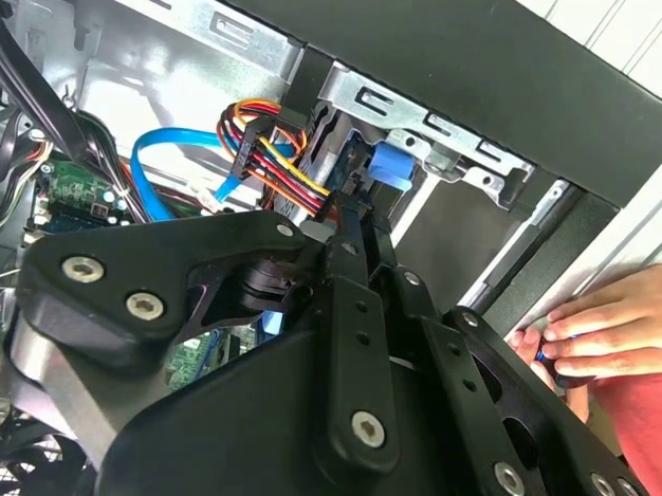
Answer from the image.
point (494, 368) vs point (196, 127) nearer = point (494, 368)
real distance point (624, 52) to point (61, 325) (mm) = 378
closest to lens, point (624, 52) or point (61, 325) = point (61, 325)
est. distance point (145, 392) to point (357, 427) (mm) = 35
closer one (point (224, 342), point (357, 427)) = point (357, 427)
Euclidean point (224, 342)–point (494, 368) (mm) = 283
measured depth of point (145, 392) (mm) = 68
